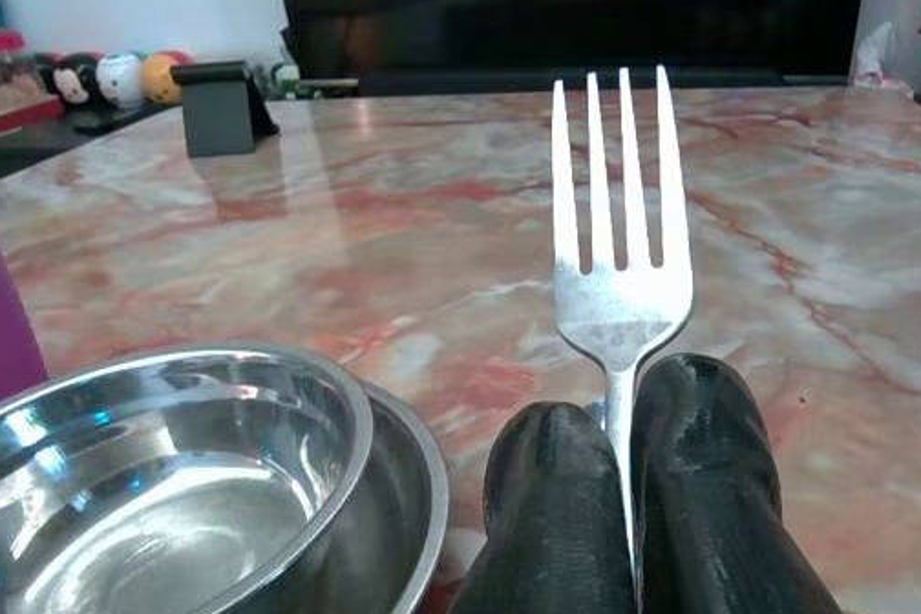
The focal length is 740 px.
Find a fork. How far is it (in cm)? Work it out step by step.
Position in the image: (618, 315)
Endpoints: (562, 332), (679, 331)
Size in the image = sqrt((679 - 562)^2 + (332 - 331)^2) = 117 px
Real size: about 1.9 cm
Depth = focal length * real size / size in the image = 740 * 1.9 / 117 = 12.0 cm
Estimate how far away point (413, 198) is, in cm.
54.9
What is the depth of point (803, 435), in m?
0.292
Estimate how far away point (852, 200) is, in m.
0.507
